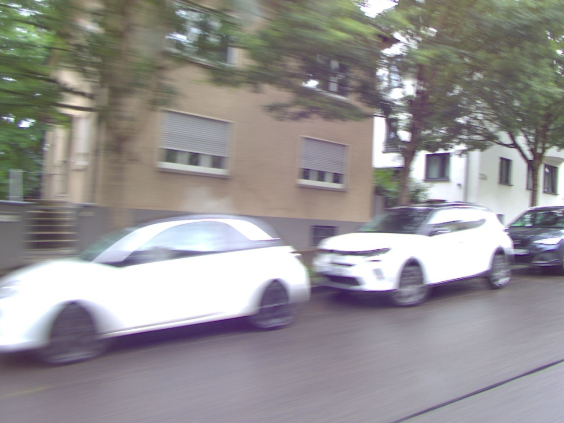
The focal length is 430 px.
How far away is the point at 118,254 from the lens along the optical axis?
4524 millimetres

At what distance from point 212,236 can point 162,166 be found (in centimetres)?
637

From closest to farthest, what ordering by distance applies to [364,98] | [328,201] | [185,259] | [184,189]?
[185,259], [364,98], [184,189], [328,201]

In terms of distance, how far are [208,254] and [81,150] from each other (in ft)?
30.9

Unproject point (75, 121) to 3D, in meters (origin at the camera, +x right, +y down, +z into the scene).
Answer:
(-6.23, -2.62, 12.75)

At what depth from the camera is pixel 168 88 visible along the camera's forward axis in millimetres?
7365

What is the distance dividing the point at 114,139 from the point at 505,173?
1916cm

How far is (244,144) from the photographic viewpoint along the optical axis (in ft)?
40.6

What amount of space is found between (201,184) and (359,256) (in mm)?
6272

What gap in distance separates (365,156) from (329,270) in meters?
9.08

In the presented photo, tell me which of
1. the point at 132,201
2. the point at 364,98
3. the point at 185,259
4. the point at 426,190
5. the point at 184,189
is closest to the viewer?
the point at 185,259

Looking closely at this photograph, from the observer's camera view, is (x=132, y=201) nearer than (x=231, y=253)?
No

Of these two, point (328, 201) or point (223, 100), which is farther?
point (328, 201)

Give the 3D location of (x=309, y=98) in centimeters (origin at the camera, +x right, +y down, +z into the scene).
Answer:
(55, -215, 838)

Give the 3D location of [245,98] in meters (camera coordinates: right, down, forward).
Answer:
(-1.08, -3.20, 12.38)

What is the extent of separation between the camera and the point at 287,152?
43.5ft

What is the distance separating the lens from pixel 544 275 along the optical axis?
8.86 meters

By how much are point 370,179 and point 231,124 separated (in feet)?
19.6

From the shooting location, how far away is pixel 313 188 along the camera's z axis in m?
13.9

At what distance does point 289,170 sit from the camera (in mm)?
13328

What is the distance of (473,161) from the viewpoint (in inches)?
736

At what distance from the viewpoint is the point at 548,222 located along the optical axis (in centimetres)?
984

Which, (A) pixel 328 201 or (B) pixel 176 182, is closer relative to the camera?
(B) pixel 176 182
